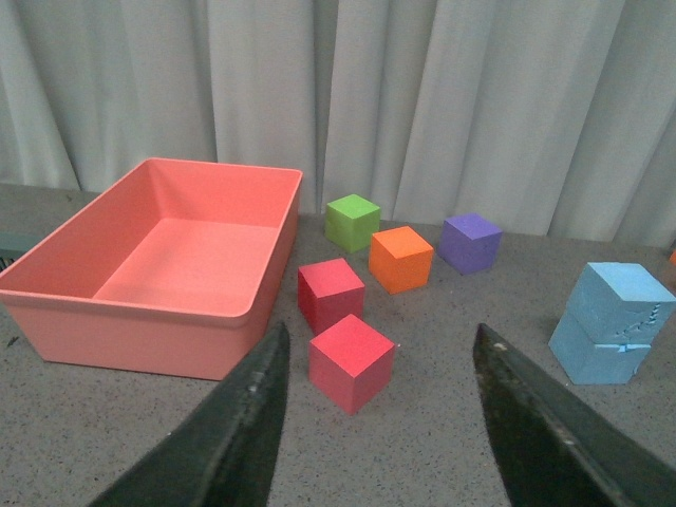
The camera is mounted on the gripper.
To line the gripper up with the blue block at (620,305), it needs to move 25.4 centimetres to the right.
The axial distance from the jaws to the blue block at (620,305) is 23.6 centimetres.
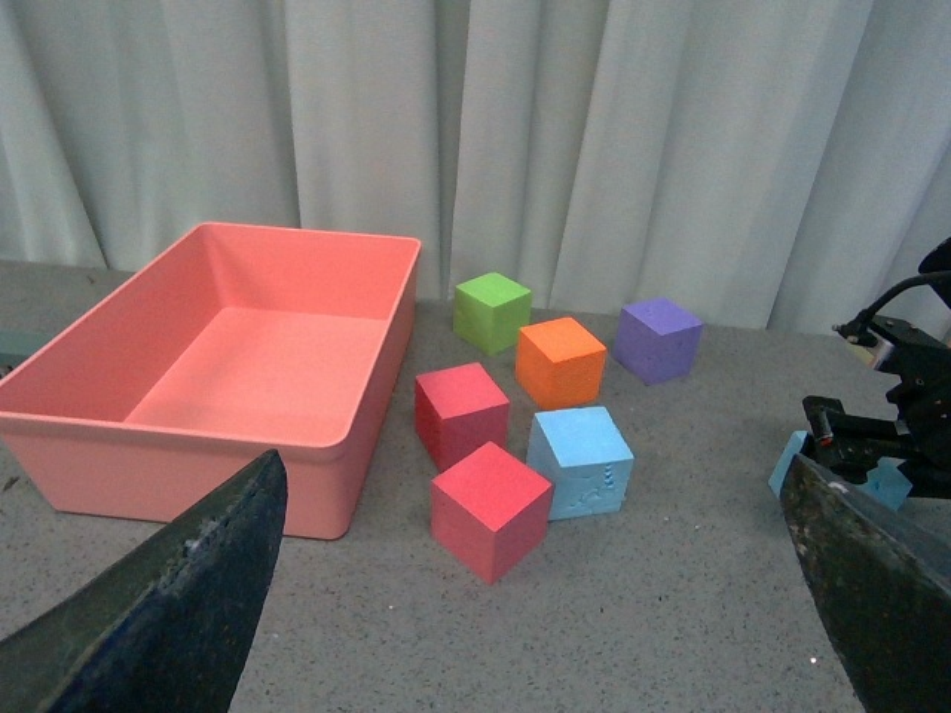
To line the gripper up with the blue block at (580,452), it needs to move 6.8 centimetres to the right.
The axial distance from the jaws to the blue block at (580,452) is 26.4 centimetres.
